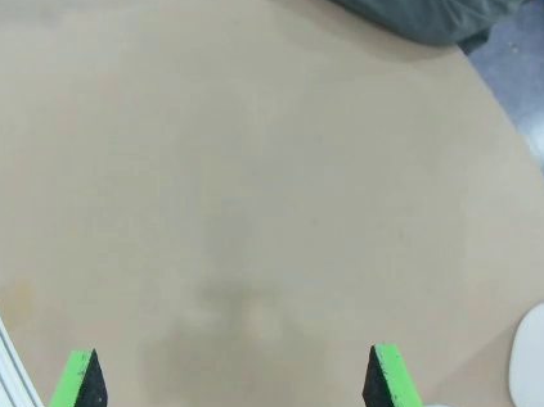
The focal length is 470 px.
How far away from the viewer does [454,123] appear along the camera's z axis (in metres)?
0.495

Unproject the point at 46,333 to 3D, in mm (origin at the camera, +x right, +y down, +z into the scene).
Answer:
(-215, 123, 399)

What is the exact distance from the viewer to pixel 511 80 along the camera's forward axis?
5.189ft

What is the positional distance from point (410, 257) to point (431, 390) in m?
0.136

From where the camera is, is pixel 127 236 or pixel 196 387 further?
pixel 127 236

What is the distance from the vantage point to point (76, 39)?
47.9 centimetres

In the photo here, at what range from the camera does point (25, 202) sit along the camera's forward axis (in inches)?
16.88

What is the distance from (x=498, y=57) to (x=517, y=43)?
0.150 metres

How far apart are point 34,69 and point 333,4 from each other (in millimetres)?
354

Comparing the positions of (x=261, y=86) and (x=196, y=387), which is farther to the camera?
(x=261, y=86)

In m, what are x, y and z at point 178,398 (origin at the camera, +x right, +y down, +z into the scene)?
(-0.085, 0.179, 0.397)

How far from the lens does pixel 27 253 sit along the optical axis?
0.416m

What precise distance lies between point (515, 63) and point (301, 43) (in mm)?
1484

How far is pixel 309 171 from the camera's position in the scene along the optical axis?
18.23 inches

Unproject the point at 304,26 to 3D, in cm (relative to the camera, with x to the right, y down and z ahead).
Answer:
(3.8, -20.2, 50.7)

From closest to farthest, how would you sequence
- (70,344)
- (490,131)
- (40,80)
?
(70,344) < (40,80) < (490,131)

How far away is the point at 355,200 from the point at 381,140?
7.4 centimetres

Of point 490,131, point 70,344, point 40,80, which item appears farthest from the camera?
point 490,131

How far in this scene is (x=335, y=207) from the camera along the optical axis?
45.7 centimetres

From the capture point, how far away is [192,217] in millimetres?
441

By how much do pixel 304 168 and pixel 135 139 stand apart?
0.172 m

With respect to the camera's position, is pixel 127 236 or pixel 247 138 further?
pixel 247 138

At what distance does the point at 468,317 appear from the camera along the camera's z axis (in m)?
0.442
